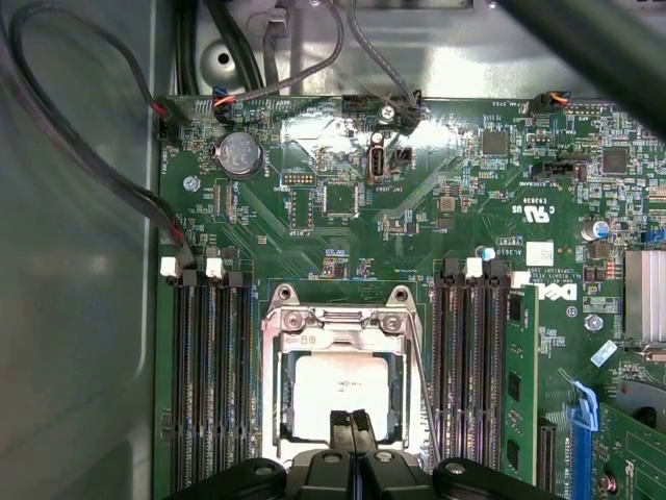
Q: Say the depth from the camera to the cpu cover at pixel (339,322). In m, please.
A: 0.189
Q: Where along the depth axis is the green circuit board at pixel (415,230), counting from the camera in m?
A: 0.195
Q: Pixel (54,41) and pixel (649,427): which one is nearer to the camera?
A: pixel (54,41)
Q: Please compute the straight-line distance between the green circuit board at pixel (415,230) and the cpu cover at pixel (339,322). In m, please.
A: 0.056
